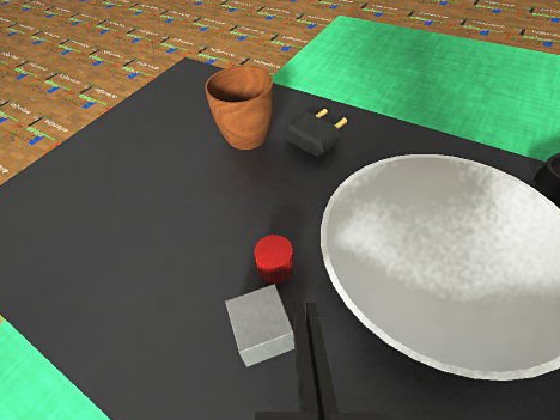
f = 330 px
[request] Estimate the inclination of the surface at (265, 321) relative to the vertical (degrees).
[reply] About 90°
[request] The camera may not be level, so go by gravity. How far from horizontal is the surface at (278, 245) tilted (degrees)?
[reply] About 0°
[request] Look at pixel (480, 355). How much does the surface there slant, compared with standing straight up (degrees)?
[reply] About 45°
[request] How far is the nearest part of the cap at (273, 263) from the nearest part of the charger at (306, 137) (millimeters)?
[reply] About 83 millimetres
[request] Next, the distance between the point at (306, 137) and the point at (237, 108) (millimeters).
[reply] About 54 millimetres
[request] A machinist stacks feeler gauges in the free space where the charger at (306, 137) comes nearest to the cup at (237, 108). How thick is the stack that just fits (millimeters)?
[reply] About 11 millimetres
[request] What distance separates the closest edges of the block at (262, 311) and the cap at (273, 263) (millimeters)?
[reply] About 12 millimetres
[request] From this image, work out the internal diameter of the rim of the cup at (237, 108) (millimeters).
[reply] About 44 millimetres
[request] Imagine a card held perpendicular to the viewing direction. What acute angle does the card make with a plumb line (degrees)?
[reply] About 52°
